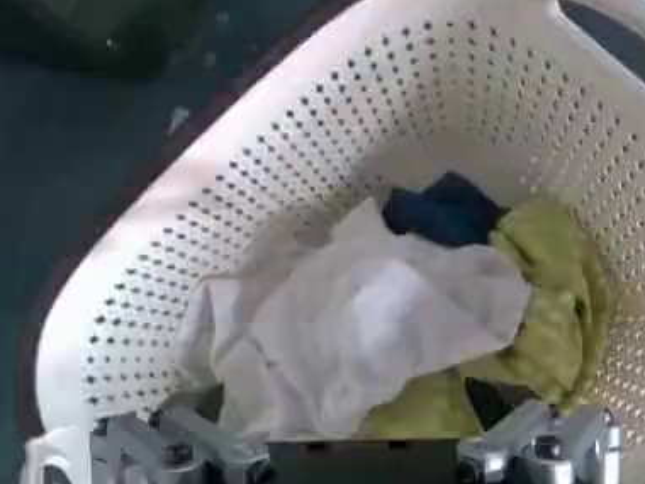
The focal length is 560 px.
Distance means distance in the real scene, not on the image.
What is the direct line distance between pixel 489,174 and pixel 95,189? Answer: about 44.5 cm
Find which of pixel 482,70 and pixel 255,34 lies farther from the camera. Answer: pixel 255,34
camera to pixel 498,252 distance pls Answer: about 39.7 cm
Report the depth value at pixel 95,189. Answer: about 65.8 cm
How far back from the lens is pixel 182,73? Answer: about 65.0 cm
